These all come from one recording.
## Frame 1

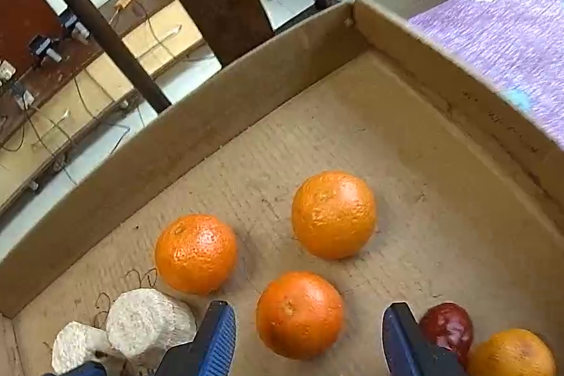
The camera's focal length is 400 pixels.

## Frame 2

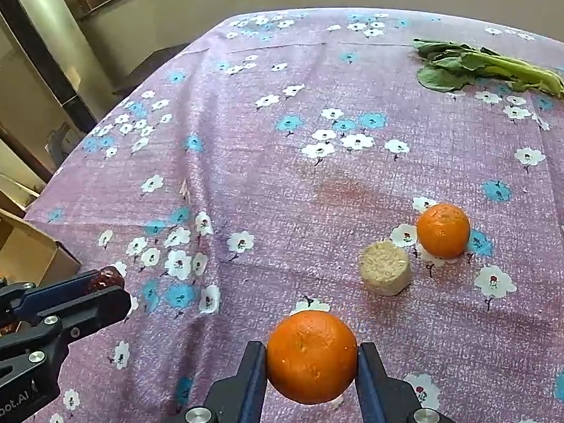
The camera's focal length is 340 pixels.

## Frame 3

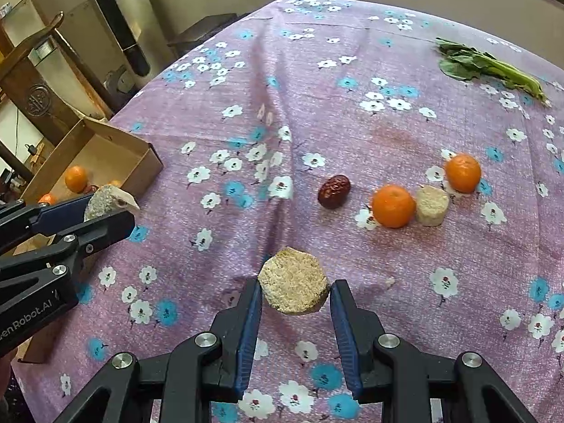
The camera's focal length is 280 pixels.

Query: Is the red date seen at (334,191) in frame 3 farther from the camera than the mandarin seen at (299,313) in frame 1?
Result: yes
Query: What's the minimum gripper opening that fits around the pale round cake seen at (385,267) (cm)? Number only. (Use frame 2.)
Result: 3.1
